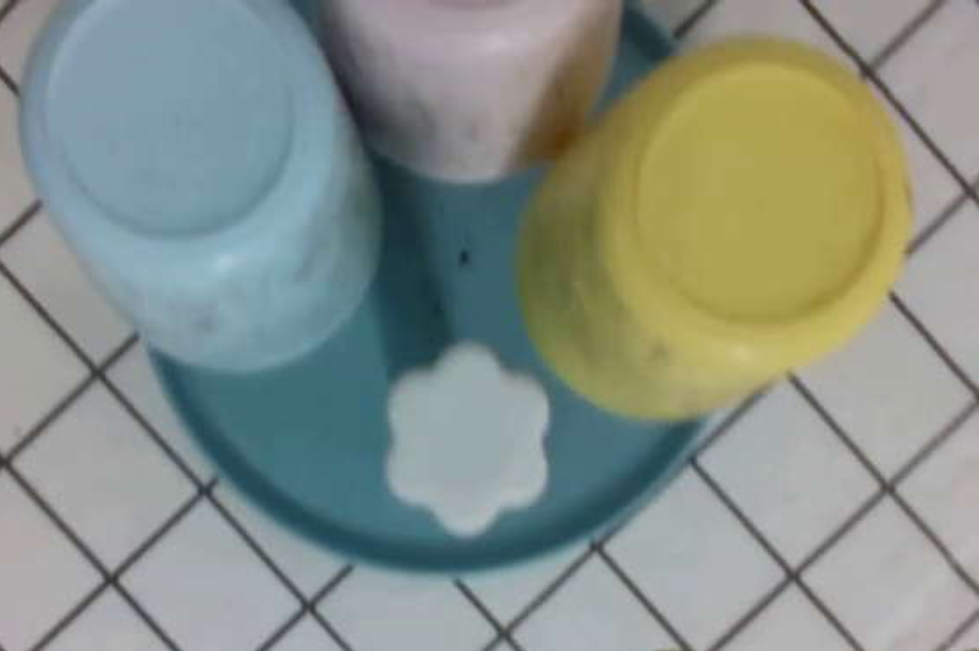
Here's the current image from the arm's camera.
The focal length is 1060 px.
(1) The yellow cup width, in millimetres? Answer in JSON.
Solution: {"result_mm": 63}
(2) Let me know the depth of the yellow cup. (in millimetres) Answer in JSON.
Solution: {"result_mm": 205}
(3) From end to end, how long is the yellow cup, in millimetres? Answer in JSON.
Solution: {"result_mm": 99}
